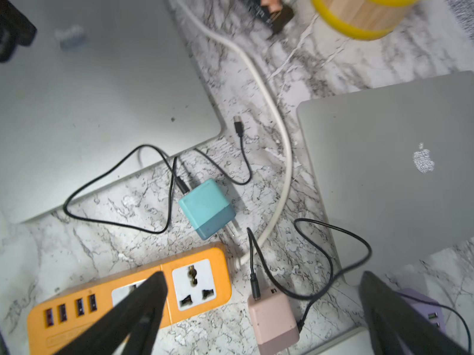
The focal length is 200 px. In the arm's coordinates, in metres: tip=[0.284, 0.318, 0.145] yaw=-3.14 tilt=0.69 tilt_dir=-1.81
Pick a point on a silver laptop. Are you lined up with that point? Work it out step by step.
Silver laptop: pixel (94, 107)
Spot straight below the gripper: (243, 247)
Offset right in the picture ~ -0.161 m
Offset up in the picture ~ 0.133 m
Picture right, in the arm's axes = (cos(yaw), sin(yaw)) = (cos(-3.14), sin(-3.14)) = (-1.000, -0.002)
Picture up, in the arm's axes = (-sin(yaw), cos(yaw)) = (0.002, -1.000)
Move = offset right * picture right + offset up * picture up = -0.161 * (-1.000, -0.002) + 0.133 * (0.002, -1.000) = (0.161, -0.133) m
New position = tip + move = (0.284, 0.318) + (0.161, -0.133) = (0.445, 0.185) m
Distance to move = sqrt(0.161**2 + (-0.133)**2) = 0.209 m
Lined up (within 0.02 m)? 0.209 >= 0.02, so no
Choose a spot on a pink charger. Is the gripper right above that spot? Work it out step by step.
Pink charger: pixel (272, 320)
Spot straight below the gripper: (243, 247)
Offset right in the picture ~ 0.028 m
Offset up in the picture ~ -0.061 m
Picture right, in the arm's axes = (cos(yaw), sin(yaw)) = (cos(-3.14), sin(-3.14)) = (-1.000, -0.002)
Picture up, in the arm's axes = (-sin(yaw), cos(yaw)) = (0.002, -1.000)
Move = offset right * picture right + offset up * picture up = 0.028 * (-1.000, -0.002) + (-0.061) * (0.002, -1.000) = (-0.028, 0.061) m
New position = tip + move = (0.284, 0.318) + (-0.028, 0.061) = (0.256, 0.379) m
Distance to move = sqrt((-0.028)**2 + 0.061**2) = 0.067 m
Lined up (within 0.02 m)? 0.067 >= 0.02, so no
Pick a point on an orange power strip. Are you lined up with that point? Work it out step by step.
Orange power strip: pixel (79, 309)
Spot straight below the gripper: (243, 247)
Offset right in the picture ~ -0.135 m
Offset up in the picture ~ -0.041 m
Picture right, in the arm's axes = (cos(yaw), sin(yaw)) = (cos(-3.14), sin(-3.14)) = (-1.000, -0.002)
Picture up, in the arm's axes = (-sin(yaw), cos(yaw)) = (0.002, -1.000)
Move = offset right * picture right + offset up * picture up = -0.135 * (-1.000, -0.002) + (-0.041) * (0.002, -1.000) = (0.135, 0.041) m
New position = tip + move = (0.284, 0.318) + (0.135, 0.041) = (0.419, 0.359) m
Distance to move = sqrt(0.135**2 + 0.041**2) = 0.141 m
Lined up (within 0.02 m)? 0.141 >= 0.02, so no
